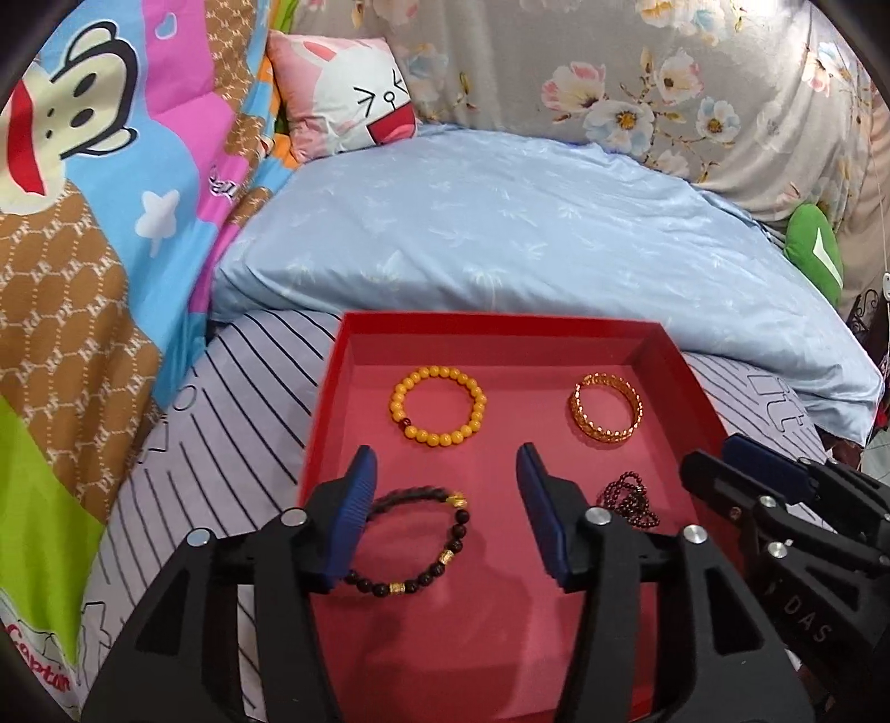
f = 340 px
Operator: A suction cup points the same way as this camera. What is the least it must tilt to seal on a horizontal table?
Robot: 45°
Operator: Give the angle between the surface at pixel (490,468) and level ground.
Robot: 1°
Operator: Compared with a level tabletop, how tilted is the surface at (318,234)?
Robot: 3°
